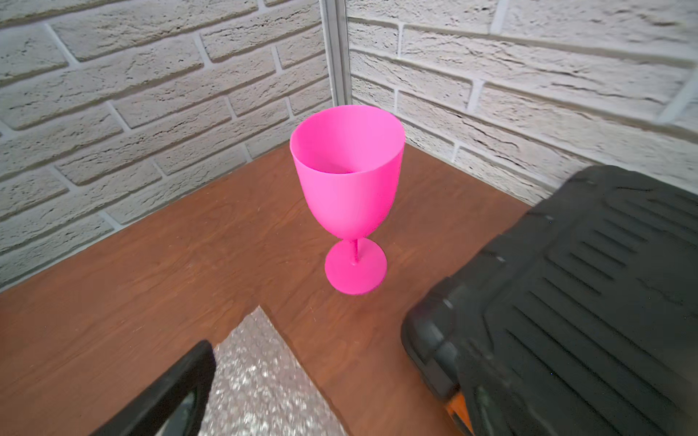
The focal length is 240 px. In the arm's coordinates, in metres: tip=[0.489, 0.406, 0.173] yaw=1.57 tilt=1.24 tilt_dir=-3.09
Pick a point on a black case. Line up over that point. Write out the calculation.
Black case: at (566, 302)
Spot straight below the gripper: (363, 414)
Offset right in the picture ≈ 0.145 m
Offset up in the picture ≈ 0.046 m
Picture right, in the arm's axes = (cos(yaw), sin(yaw)) = (cos(1.57), sin(1.57)) = (0.001, 1.000)
Picture up, in the arm's axes = (-sin(yaw), cos(yaw)) = (-1.000, 0.001)
Move = offset right × picture right + offset up × picture up = 0.145 × (0.001, 1.000) + 0.046 × (-1.000, 0.001) = (-0.046, 0.145) m
Target = tip + move = (0.489, 0.406) + (-0.046, 0.145) = (0.443, 0.551) m
Length of the move = √((-0.046)² + 0.145²) = 0.152 m
Lined up before the move (within 0.02 m)? 0.152 ≥ 0.02, so no
